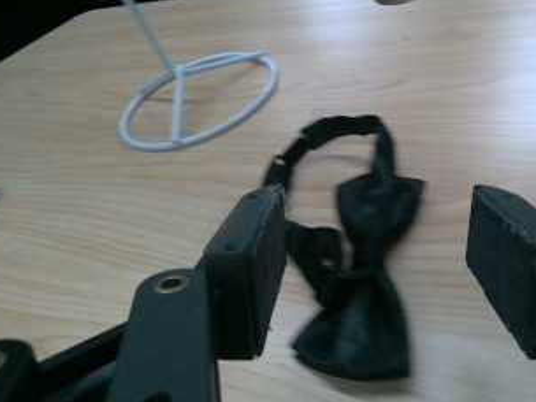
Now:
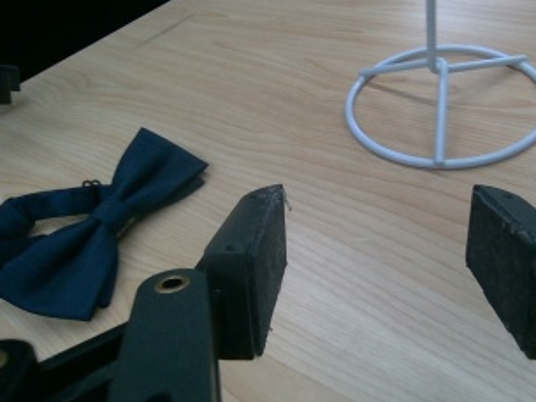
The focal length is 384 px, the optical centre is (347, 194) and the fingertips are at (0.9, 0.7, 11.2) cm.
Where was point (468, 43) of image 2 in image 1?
[227, 51]
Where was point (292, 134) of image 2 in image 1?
[76, 150]
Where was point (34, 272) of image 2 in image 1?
out of view
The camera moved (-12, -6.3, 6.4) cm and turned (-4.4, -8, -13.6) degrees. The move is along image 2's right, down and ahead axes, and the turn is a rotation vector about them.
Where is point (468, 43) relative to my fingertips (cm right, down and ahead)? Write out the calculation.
Same point in image 1: (227, 51)
Lens distortion: small
Corrected for the turn = (227, 51) rotated by (4.4, 8, 13.6) degrees = (320, 3)
Parallax in x = 320 - 468 = -148 px
Pixels from centre = 320 - 347 = -27 px
Depth = (focal length * move right - pixels from centre * move ahead) / parallax = (384 * (-12) - (-27) * 6.4) / (-148) = (-4608 - (-172.8)) / (-148) = -4435.2 / (-148) = 30.0 cm
Right of the camera ≈ 9.5 cm
Down from the camera ≈ -12.0 cm
Offset = (right, down, depth) - fingertips = (9.5, -12.0, 30.0) - (0.9, 0.7, 11.2) = (8.6, -12.7, 18.8) cm
Between the fingers? no
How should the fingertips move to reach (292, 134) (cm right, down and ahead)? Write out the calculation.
Same point in image 1: (76, 150)
Lens distortion: small
Corrected for the turn = (76, 150) rotated by (4.4, 8, 13.6) degrees = (165, 72)
Parallax in x = 165 - 292 = -127 px
Pixels from centre = 165 - 347 = -182 px
Depth = (focal length * move right - pixels from centre * move ahead) / parallax = (384 * (-12) - (-182) * 6.4) / (-127) = (-4608 - (-1164.8)) / (-127) = -3443.2 / (-127) = 27.1 cm
Right of the camera = (x - centre x) * depth / focal length = (292 - 347) * 27.1 / 384 = -3.9 cm
Down from the camera = (y - centre y) * depth / focal length = (134 - 194) * 27.1 / 384 = -4.2 cm
Offset = (right, down, depth) - fingertips = (-3.9, -4.2, 27.1) - (0.9, 0.7, 11.2) = (-4.8, -4.9, 15.9) cm
Between the fingers? no
